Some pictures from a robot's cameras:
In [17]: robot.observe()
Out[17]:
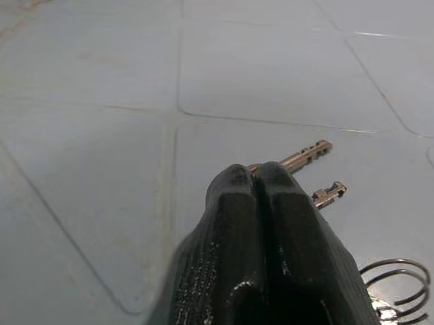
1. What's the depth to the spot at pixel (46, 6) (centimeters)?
21.6 cm.
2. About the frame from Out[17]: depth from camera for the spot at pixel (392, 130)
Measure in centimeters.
15.0 cm.
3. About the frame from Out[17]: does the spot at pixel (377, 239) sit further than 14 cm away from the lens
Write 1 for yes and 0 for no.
0
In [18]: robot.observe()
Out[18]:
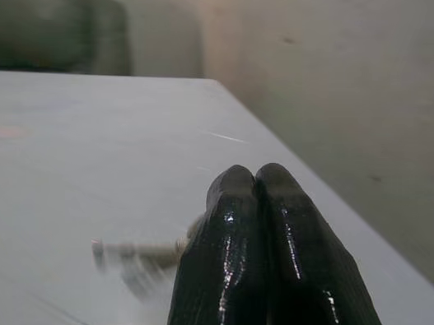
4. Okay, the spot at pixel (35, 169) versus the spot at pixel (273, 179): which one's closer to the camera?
The spot at pixel (273, 179).
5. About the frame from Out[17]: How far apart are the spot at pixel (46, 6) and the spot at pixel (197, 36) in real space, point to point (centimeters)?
10.3 cm.
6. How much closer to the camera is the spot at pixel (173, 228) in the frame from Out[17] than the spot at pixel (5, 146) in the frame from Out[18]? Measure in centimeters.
30.5 cm.
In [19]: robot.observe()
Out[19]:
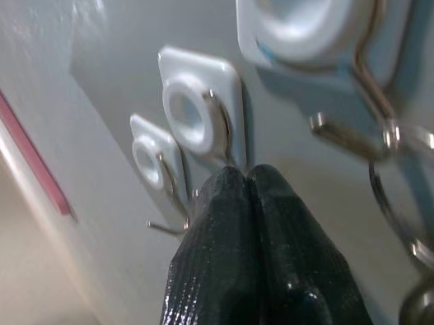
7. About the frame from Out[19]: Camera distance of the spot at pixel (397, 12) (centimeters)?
6.1 cm.
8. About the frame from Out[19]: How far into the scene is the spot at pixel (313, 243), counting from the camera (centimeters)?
6.5 cm.
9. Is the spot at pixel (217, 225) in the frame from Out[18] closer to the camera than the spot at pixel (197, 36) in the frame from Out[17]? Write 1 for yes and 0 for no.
1
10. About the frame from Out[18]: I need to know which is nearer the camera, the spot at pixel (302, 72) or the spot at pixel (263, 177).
The spot at pixel (263, 177).
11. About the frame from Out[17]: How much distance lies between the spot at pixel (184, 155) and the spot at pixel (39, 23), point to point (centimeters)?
14.1 cm.
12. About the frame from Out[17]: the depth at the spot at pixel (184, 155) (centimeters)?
12.9 cm.
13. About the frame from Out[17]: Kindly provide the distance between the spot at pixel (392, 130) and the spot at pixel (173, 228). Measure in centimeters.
11.0 cm.
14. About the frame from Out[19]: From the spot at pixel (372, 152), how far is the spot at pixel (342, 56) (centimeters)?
2.4 cm.
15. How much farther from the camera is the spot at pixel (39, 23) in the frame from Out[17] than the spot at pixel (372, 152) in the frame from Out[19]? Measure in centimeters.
12.2 cm.
